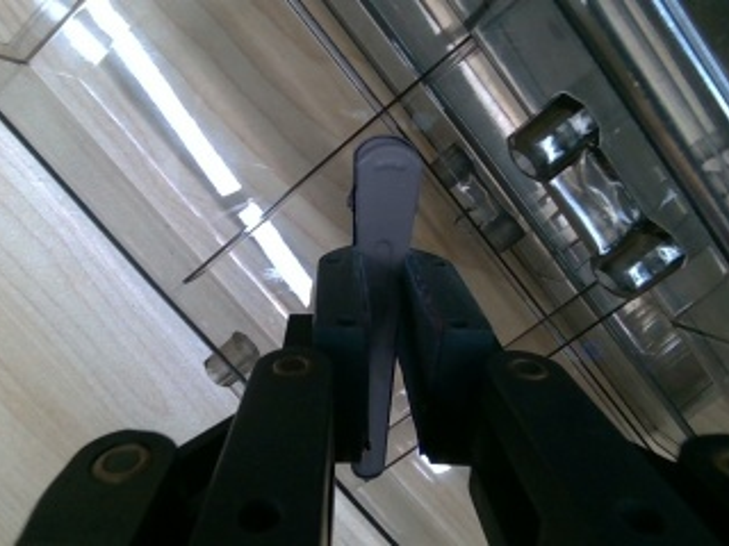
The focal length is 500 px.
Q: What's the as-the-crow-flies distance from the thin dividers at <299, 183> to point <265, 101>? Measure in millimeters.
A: 29 mm
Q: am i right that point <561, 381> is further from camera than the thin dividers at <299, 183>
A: No
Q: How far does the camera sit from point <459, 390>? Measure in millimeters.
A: 78 mm
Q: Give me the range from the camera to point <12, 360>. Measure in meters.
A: 0.169 m
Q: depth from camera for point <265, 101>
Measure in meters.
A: 0.161 m
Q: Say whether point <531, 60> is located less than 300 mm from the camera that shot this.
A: Yes
